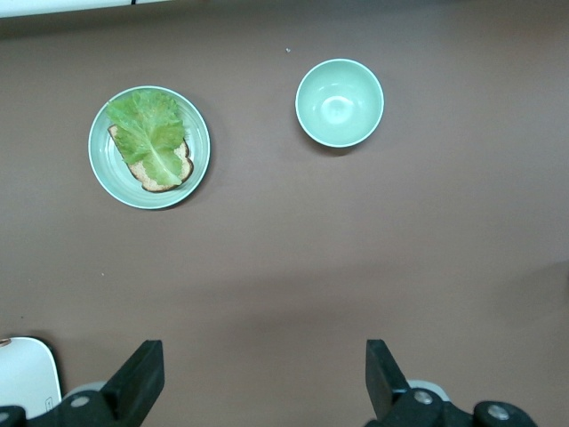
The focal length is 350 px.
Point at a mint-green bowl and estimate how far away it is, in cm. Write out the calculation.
Location: (339, 104)
Edge pixels: (295, 103), (383, 103)
Apparent span = 383 - 295 = 88 px
Real span ~ 13.5 cm
Distance from the camera = focal length * real span / apparent span = 350 * 13.5 / 88 = 53.7 cm
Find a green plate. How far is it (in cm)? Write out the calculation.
Location: (111, 171)
Edge pixels: (88, 147), (210, 147)
Apparent span = 210 - 88 = 122 px
Real span ~ 20.1 cm
Distance from the camera = focal length * real span / apparent span = 350 * 20.1 / 122 = 57.7 cm
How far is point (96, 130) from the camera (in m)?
0.563
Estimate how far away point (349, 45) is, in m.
0.573
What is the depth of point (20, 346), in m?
0.559
